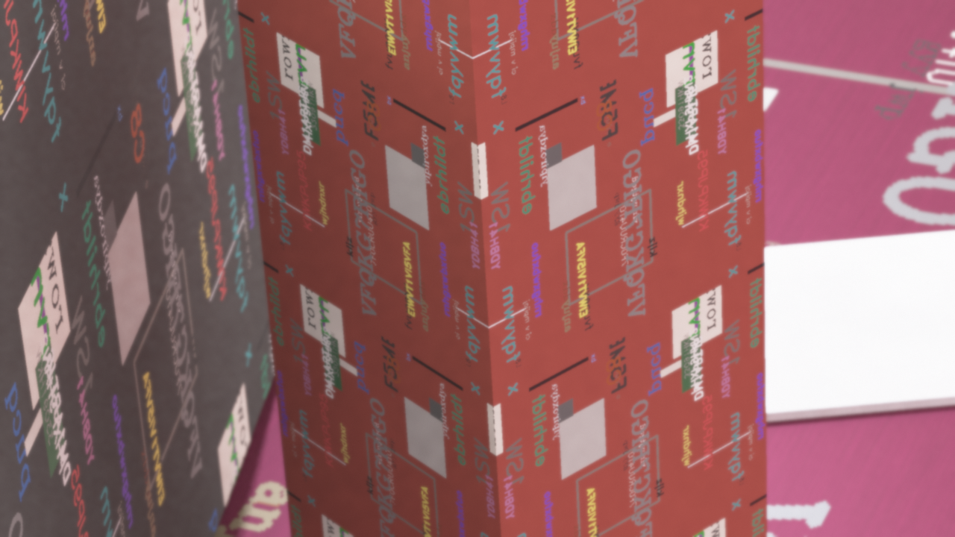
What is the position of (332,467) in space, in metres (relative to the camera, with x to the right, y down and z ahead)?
(-0.029, 0.039, 0.696)

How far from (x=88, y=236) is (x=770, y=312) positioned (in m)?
0.228

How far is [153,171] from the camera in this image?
722 millimetres

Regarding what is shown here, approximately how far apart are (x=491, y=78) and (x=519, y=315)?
0.051 metres

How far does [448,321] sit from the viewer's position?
2.099ft

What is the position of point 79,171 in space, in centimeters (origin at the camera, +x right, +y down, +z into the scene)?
(-7.6, -1.8, 66.8)

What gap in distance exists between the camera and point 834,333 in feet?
2.762

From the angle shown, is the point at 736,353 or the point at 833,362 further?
the point at 833,362

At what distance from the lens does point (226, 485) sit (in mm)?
799

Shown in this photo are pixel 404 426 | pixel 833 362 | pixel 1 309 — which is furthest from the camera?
pixel 833 362

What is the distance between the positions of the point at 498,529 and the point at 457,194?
71mm

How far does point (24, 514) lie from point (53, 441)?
2.1cm

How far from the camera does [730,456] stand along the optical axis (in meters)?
0.692

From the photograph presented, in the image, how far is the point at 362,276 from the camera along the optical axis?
0.657m

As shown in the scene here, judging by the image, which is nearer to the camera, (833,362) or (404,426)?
(404,426)

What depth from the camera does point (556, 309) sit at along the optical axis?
640mm

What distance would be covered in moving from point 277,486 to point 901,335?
6.10 inches

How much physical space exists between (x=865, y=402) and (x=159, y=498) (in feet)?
0.579

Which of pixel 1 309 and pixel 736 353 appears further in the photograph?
pixel 736 353

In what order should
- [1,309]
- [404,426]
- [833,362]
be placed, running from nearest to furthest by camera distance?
[1,309]
[404,426]
[833,362]

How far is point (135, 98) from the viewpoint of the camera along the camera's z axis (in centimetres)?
70.6

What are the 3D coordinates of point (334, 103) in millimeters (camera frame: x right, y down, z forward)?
(-26, -30, 640)

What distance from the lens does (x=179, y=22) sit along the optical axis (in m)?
0.738
